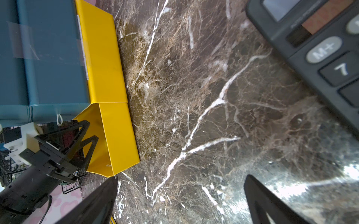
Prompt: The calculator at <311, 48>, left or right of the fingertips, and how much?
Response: Roughly 0.094 m right for the calculator at <311, 48>.

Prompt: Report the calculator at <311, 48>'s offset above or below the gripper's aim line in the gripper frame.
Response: Go 0.086 m up.

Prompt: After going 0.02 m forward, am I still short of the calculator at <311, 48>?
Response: yes

